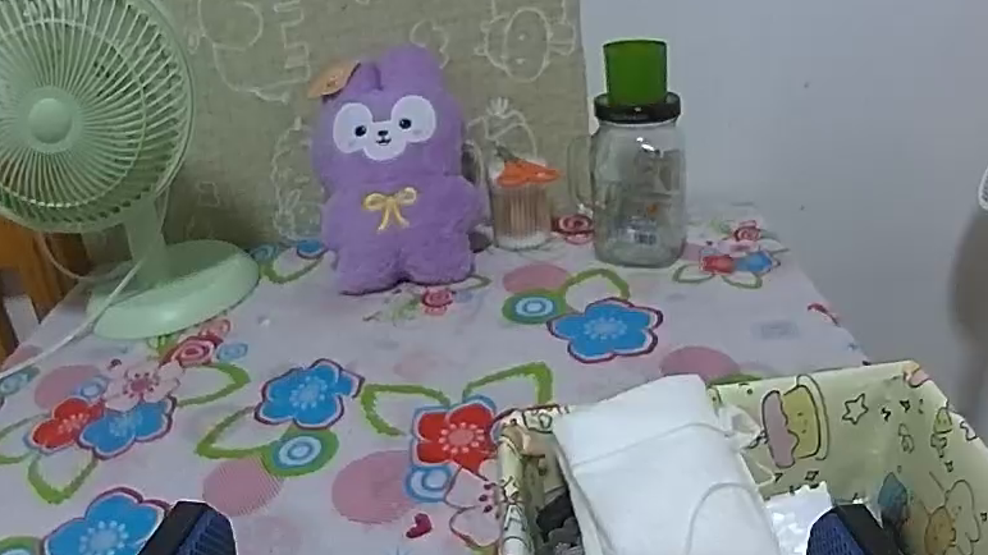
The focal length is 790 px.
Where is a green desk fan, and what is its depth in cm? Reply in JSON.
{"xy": [65, 77], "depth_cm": 49.2}
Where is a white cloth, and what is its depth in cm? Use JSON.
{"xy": [669, 509], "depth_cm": 25.6}
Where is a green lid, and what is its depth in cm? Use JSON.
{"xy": [635, 65], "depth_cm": 60.1}
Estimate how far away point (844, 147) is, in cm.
77.5
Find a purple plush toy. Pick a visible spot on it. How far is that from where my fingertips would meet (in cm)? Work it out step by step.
Where the fingertips would meet: at (525, 515), depth: about 12.9 cm
Purple plush toy: at (385, 140), depth: about 65.6 cm
Forward = object depth - fingertip depth = 65.6 - 12.9 = 52.7 cm
Right of the fingertips: about -11.4 cm
Down from the fingertips: about -17.1 cm
Distance = sqrt(forward^2 + right^2 + down^2) = sqrt(52.7^2 + (-11.4)^2 + (-17.1)^2) = 56.6 cm
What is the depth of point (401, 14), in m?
0.703
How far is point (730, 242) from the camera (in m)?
0.702
